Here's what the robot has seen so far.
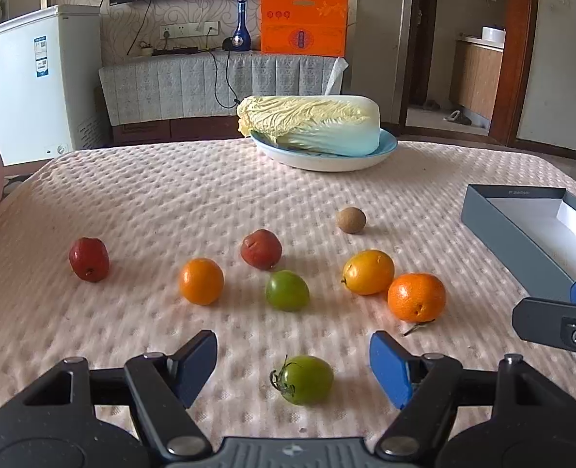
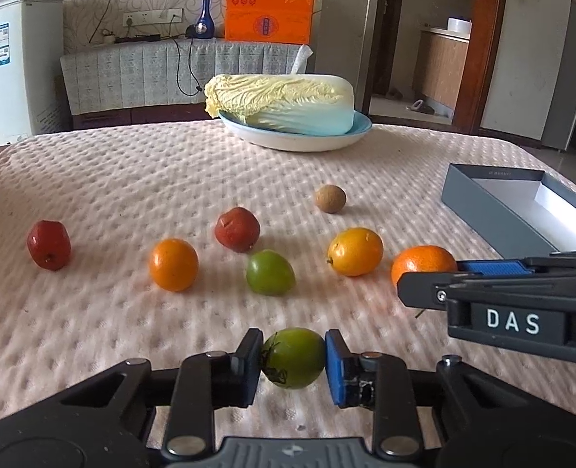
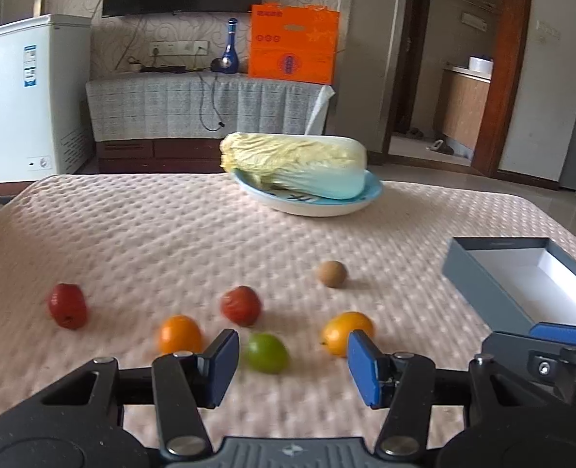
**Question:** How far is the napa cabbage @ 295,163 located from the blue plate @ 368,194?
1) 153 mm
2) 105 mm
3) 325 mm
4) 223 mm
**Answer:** 2

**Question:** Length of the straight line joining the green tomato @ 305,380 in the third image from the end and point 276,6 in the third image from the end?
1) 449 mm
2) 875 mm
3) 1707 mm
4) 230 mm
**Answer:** 3

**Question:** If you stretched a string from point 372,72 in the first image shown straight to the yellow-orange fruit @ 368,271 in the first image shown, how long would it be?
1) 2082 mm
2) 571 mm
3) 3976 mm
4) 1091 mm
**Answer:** 1

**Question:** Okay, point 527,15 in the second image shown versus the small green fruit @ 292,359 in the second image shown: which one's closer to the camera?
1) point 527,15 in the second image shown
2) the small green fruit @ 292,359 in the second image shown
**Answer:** 2

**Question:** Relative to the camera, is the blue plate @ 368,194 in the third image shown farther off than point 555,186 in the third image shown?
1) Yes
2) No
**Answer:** 2

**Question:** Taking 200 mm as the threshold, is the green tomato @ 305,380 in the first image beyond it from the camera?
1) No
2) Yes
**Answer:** 1

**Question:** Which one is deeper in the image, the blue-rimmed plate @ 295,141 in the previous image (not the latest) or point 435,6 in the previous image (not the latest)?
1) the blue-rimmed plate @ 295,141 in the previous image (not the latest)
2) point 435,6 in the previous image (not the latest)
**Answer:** 2

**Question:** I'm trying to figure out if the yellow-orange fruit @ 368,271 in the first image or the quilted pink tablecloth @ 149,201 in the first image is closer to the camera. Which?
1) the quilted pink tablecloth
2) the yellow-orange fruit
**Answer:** 2

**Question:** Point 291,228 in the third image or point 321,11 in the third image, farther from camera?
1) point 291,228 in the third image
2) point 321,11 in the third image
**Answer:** 2

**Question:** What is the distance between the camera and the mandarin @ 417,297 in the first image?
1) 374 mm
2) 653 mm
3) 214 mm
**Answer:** 3

